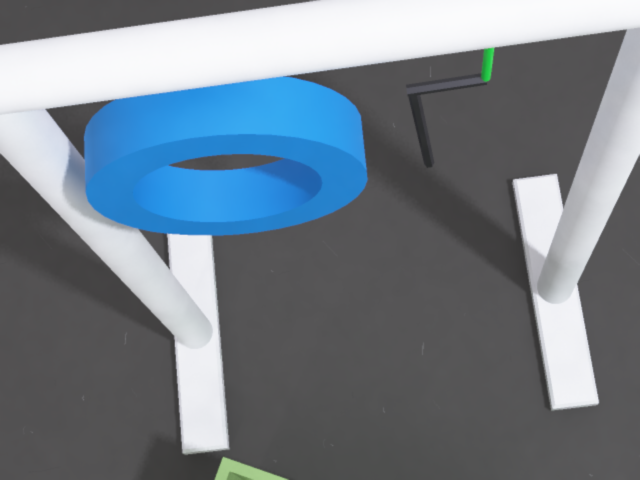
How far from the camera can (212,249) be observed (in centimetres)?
79.5

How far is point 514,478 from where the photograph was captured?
73.5 cm

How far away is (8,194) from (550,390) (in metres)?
0.41

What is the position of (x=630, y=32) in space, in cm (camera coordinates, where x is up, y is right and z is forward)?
(7.6, 11.3, 41.4)

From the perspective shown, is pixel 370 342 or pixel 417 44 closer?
pixel 417 44

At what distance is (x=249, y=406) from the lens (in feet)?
2.51

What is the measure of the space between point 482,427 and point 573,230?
18.9 cm

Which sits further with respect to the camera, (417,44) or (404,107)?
(404,107)

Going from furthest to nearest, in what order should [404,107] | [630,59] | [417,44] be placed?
[404,107] → [630,59] → [417,44]

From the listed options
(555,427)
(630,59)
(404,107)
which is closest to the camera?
(630,59)

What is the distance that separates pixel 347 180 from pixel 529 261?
0.34 m

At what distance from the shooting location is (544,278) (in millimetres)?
721

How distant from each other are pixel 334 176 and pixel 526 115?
390 millimetres

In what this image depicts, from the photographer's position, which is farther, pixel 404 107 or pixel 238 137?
pixel 404 107

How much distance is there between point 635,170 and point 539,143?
0.225 feet

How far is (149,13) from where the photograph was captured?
861 millimetres

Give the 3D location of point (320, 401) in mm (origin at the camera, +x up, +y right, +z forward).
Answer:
(-108, 0, 761)

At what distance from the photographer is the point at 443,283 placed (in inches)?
30.62

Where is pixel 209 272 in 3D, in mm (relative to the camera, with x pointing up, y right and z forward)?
(-22, -76, 782)

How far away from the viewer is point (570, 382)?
0.74 metres

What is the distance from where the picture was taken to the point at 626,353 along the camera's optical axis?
75.3 cm

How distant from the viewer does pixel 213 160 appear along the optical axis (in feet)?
2.69
